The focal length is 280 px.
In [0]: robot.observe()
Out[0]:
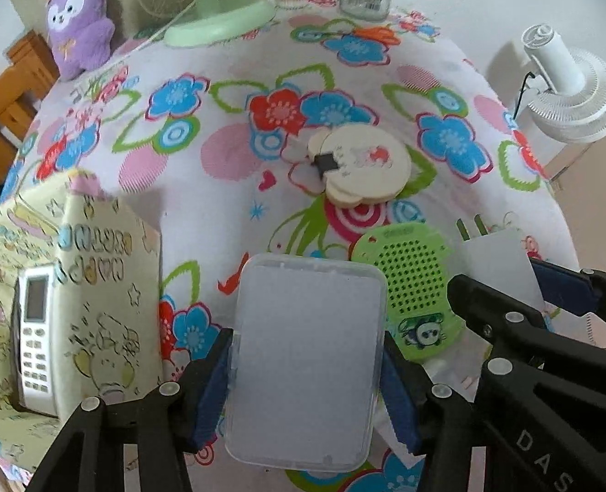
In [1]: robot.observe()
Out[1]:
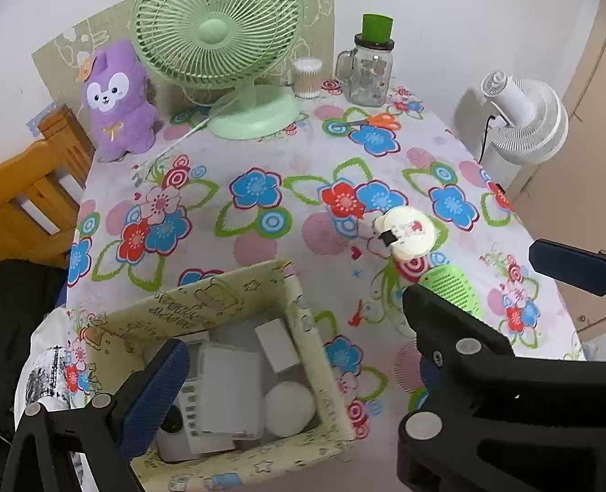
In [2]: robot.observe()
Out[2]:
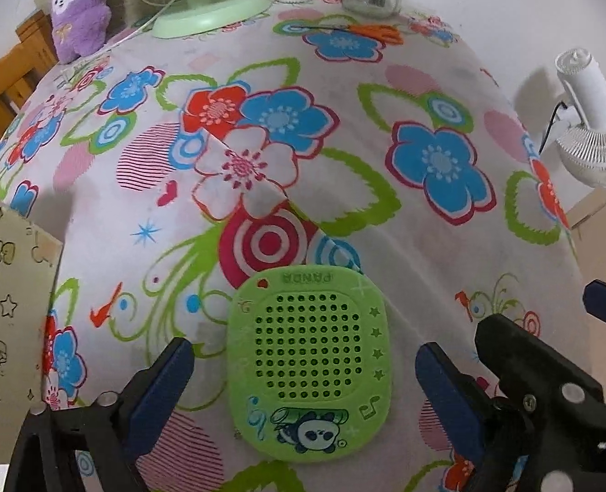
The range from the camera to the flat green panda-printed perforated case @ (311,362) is 4.5 inches.
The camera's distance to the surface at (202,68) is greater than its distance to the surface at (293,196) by 2.4 inches.
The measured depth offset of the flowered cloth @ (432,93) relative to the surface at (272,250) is 2.3 inches.
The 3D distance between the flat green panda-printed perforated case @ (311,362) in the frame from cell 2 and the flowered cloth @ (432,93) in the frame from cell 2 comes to 9.0 inches.
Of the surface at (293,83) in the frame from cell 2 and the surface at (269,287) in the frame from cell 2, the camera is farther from the surface at (293,83) in the frame from cell 2.
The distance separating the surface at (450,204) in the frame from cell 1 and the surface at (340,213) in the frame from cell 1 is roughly 6.6 inches.
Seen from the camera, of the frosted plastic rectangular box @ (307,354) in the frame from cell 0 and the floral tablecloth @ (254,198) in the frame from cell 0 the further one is the floral tablecloth.
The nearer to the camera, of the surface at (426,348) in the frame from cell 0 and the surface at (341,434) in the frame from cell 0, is the surface at (341,434) in the frame from cell 0.
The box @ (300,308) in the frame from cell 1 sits 7.8 inches from the camera.
